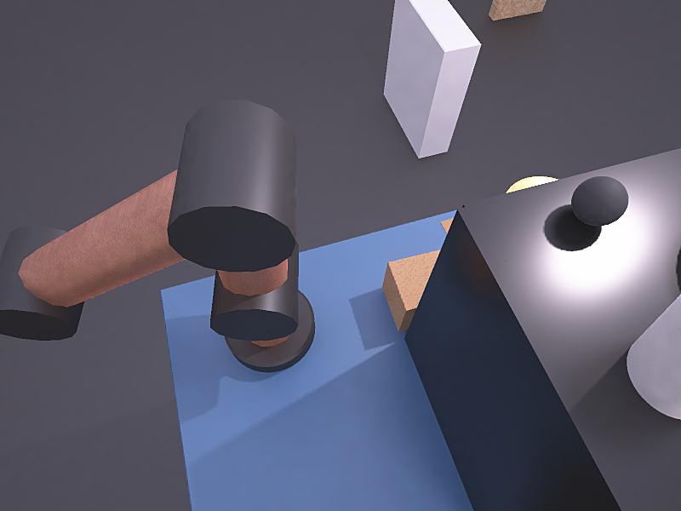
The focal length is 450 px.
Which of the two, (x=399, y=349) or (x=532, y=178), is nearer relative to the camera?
(x=399, y=349)

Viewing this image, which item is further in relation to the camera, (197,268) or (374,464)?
(197,268)

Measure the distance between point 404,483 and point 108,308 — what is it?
1.283m

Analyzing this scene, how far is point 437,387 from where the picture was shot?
57.1 cm

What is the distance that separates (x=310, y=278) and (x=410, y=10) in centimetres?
128.7

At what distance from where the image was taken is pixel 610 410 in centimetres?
30.3

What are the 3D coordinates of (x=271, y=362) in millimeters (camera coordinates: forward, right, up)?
(610, -93, -145)

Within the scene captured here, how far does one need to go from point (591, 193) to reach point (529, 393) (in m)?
0.163

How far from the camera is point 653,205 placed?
39.1cm

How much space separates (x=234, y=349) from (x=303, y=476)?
0.187 meters

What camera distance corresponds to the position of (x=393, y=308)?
666 millimetres

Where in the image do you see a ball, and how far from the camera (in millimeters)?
[599, 201], 349 millimeters

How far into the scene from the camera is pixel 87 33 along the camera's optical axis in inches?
88.59

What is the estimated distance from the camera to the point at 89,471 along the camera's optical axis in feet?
4.153

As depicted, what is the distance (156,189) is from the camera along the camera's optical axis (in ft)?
1.268

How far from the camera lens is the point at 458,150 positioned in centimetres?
189.9

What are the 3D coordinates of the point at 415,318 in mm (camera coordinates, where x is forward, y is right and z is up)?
(584, 98, -83)
